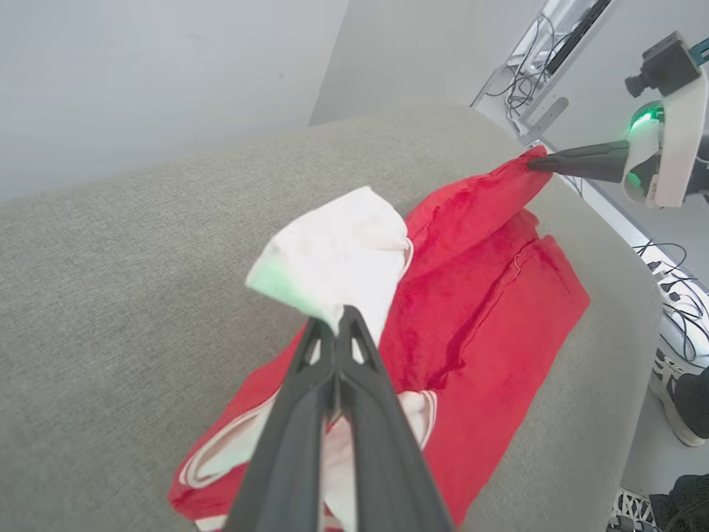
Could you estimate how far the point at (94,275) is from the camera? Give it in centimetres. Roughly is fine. around 24 centimetres
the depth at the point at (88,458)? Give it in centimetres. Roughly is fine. around 18 centimetres
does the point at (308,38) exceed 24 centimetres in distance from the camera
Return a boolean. true
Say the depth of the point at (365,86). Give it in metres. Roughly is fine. around 0.77 metres
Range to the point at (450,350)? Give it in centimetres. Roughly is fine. around 33 centimetres
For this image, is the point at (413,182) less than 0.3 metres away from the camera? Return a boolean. false
